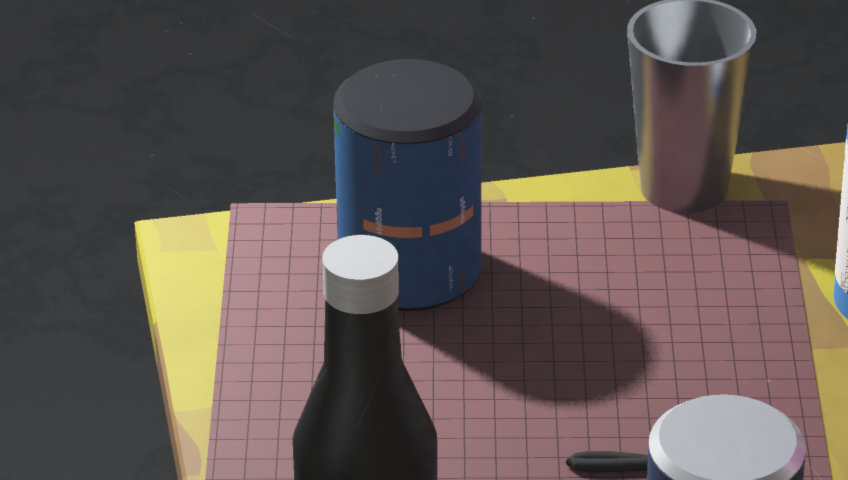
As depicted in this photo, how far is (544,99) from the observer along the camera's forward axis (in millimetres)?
3088

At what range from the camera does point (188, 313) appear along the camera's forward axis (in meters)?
1.601

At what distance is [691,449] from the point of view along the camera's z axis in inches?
51.81

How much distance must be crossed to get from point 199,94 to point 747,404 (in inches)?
71.25

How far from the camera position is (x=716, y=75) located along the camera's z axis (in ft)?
5.277

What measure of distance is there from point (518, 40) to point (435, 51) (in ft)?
0.283

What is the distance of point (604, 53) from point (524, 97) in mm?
115

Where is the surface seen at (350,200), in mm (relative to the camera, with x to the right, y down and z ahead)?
(-37, -20, 1571)

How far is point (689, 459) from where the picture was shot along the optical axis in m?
1.311

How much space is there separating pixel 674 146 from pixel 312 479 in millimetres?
423

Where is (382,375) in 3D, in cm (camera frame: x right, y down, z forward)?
(-1.7, 5.4, 126.2)

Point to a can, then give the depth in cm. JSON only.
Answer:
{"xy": [413, 173], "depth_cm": 154.5}

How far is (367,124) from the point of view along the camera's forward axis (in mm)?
1541

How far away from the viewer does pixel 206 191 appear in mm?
2964

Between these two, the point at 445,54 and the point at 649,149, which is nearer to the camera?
the point at 649,149

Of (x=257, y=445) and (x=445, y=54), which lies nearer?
(x=257, y=445)

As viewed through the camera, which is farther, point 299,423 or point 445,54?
point 445,54

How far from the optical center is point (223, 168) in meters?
2.995
